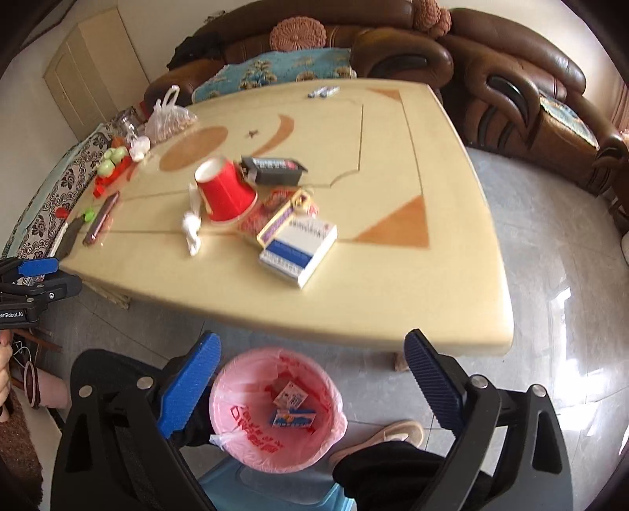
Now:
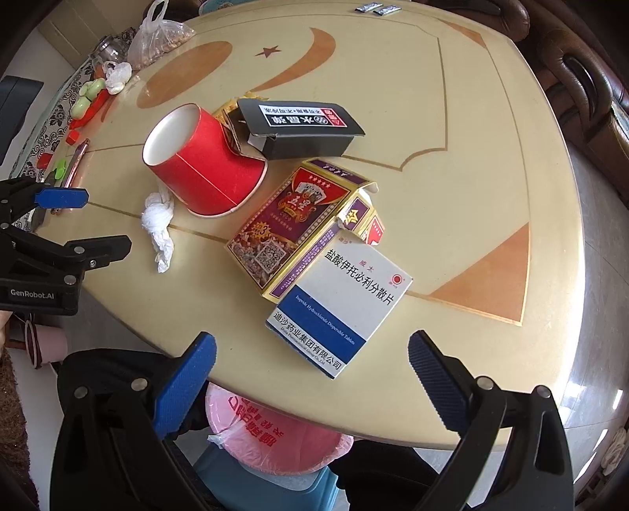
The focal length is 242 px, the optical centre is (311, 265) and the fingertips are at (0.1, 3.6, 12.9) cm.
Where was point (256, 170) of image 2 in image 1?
[251, 195]
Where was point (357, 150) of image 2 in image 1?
[304, 181]
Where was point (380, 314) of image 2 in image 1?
[319, 242]
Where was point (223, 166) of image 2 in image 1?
[236, 189]
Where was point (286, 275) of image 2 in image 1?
[268, 229]
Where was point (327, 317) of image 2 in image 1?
[291, 248]
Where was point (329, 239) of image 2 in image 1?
[289, 213]
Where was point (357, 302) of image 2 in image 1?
[306, 239]
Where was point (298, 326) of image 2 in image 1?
[276, 254]
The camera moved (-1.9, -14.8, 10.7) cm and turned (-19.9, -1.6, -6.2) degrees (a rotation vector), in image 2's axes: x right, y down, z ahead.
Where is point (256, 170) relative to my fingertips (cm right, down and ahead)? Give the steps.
In image 1: (251, 195)
Lens distortion: small
Corrected for the turn = (251, 195) rotated by (19.9, 1.6, 6.2) degrees = (262, 83)
Parallax in y = 83 - 170 = -87 px
Pixels from centre = 83 - 265 = -182 px
Depth = (focal length × move down - pixels from centre × move ahead) / parallax = (242 × (-14.8) - (-182) × 10.7) / (-87) = (-3581.6 - (-1947.4)) / (-87) = -1634.2 / (-87) = 18.8 cm
Right of the camera ≈ -4.6 cm
Down from the camera ≈ -8.0 cm
From the fingertips = (right, down, depth) - fingertips = (-4.6, -8.0, 18.8) - (0.1, 3.6, 12.9) = (-4.7, -11.6, 5.9) cm
Would closing now pinch that exact spot? no
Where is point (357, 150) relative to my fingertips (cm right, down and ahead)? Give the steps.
In image 1: (304, 181)
Lens distortion: small
Corrected for the turn = (304, 181) rotated by (19.9, 1.6, 6.2) degrees = (326, 69)
Parallax in y = 69 - 150 = -81 px
Pixels from centre = 69 - 265 = -196 px
Depth = (focal length × move down - pixels from centre × move ahead) / parallax = (242 × (-14.8) - (-196) × 10.7) / (-81) = (-3581.6 - (-2097.2)) / (-81) = -1484.4 / (-81) = 18.3 cm
Right of the camera ≈ 3.8 cm
Down from the camera ≈ -9.6 cm
From the fingertips = (right, down, depth) - fingertips = (3.8, -9.6, 18.3) - (0.1, 3.6, 12.9) = (3.7, -13.2, 5.4) cm
Would closing now pinch that exact spot? no
